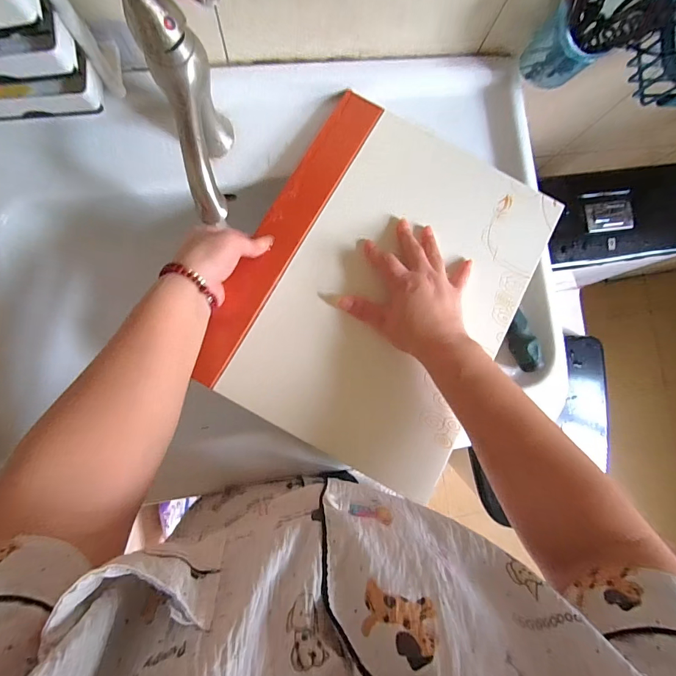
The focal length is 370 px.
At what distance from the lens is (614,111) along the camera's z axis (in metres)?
0.660

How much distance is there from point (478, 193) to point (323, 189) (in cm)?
18.5

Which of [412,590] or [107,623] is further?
[412,590]

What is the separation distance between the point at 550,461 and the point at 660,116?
2.601 feet

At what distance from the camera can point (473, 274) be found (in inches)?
16.80

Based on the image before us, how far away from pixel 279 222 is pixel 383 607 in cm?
35.7

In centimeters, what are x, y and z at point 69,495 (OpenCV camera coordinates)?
(-16.0, 9.4, 22.3)

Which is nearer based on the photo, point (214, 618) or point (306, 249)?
point (214, 618)

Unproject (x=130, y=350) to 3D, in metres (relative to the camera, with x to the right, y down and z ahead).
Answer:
(-0.158, 0.010, 0.284)

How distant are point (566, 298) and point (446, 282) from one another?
2.374ft

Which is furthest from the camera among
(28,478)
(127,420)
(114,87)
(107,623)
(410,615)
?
(114,87)

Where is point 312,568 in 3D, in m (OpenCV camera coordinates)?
(-0.014, 0.127, 0.206)

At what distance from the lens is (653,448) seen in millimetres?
1554

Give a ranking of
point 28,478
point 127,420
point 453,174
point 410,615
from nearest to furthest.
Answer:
1. point 410,615
2. point 28,478
3. point 127,420
4. point 453,174

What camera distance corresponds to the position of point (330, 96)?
1.477 ft

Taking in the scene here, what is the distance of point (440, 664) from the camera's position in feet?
0.555

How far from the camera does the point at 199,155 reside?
31.9 cm

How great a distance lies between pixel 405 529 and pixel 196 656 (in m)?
0.134

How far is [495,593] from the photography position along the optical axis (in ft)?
0.715

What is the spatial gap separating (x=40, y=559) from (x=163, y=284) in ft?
0.654

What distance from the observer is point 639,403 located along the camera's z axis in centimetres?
157.0

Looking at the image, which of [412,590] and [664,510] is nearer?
[412,590]

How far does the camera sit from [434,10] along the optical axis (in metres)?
0.397
